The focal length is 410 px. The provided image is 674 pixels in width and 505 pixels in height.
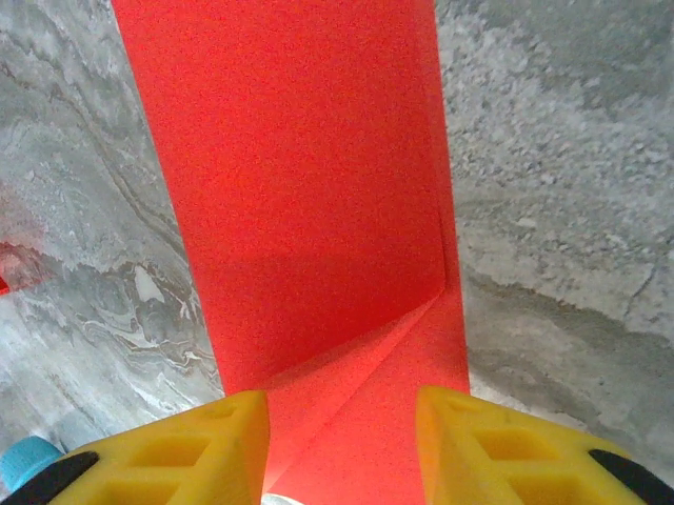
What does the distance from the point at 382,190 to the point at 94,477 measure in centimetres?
7.6

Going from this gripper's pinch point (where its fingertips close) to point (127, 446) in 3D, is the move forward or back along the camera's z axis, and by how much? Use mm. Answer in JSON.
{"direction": "back", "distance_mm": 27}

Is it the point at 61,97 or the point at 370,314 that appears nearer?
the point at 370,314

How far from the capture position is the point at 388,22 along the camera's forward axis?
8.4cm

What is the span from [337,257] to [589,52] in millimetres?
70

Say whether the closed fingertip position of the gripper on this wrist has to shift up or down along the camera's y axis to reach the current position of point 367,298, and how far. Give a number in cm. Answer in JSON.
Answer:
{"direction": "up", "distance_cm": 2.3}

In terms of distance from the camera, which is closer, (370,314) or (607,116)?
(607,116)

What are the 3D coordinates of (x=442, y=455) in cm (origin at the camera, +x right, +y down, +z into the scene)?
(1.8, 3.6, 7.2)

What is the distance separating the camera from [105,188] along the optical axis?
0.176 meters

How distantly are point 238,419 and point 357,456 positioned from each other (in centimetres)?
7.4

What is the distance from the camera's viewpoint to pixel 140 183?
0.159 meters

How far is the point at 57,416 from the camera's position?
0.362 metres

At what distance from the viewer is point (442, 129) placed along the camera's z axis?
0.085 m

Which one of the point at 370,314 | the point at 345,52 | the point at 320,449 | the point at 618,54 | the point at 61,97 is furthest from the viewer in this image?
the point at 61,97

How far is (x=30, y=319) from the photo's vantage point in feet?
1.022

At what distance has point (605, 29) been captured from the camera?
65 mm

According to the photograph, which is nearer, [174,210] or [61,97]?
[174,210]

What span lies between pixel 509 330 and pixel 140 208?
143 mm

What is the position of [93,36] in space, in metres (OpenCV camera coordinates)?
(-0.088, -0.078, 0.146)

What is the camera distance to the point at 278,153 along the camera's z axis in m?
0.112

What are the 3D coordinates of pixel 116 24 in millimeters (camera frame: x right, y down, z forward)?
(-74, -76, 135)

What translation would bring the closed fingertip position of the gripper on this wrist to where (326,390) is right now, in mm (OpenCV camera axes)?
(-5, 9, 39)

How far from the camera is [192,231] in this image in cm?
14.7

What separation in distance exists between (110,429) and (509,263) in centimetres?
30.5

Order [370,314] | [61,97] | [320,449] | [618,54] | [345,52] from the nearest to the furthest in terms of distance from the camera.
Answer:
[618,54] → [345,52] → [370,314] → [320,449] → [61,97]

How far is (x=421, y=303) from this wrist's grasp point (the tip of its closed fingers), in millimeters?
31

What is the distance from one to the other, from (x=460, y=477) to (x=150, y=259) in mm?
152
